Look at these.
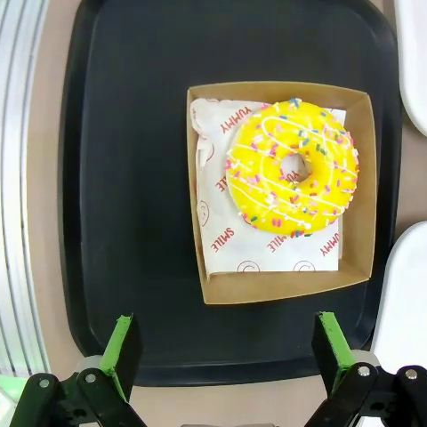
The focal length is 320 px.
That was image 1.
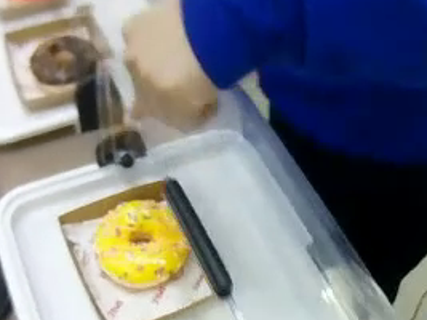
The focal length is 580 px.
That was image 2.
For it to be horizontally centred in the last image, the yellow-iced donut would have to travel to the right.
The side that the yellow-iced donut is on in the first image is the right.
